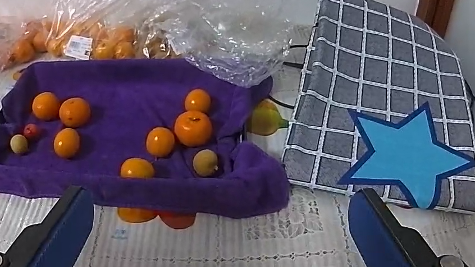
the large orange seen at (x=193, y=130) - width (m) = 0.043
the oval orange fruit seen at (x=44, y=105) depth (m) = 0.422
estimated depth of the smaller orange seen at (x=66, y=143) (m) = 0.371
